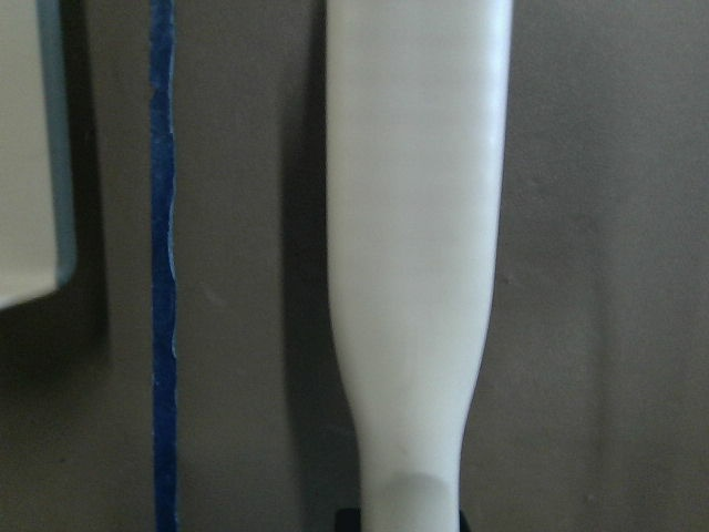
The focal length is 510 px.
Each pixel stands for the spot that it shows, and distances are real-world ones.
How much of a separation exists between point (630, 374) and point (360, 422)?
4.84 inches

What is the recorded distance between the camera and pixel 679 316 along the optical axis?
0.624 ft

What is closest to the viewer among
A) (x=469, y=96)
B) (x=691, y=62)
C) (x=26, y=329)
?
(x=469, y=96)

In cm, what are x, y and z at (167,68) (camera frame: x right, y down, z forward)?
(-7.0, -7.4, 19.2)

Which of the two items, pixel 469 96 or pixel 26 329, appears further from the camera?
pixel 26 329

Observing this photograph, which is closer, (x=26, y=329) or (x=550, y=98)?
(x=550, y=98)

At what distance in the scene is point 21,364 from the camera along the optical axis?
0.209 metres

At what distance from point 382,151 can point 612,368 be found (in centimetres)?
13.3

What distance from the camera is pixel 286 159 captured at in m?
0.193

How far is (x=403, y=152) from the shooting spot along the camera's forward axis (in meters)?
0.121

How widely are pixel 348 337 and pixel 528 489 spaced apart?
0.125 m

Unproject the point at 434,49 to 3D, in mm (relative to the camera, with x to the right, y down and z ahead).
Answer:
(19, -51, 121)

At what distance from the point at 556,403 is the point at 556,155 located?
9.4 centimetres

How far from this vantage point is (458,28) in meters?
0.122

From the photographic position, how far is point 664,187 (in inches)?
7.30

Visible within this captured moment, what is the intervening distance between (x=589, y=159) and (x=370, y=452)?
132 millimetres

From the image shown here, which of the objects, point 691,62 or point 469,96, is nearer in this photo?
point 469,96

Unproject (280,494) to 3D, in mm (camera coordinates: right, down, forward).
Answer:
(-31, 94, 208)

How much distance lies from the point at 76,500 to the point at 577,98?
0.255 m

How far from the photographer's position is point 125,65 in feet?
0.633

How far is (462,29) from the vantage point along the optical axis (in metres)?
0.122

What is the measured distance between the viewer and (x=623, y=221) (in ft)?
0.616

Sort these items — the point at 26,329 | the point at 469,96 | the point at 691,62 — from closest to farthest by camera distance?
the point at 469,96
the point at 691,62
the point at 26,329
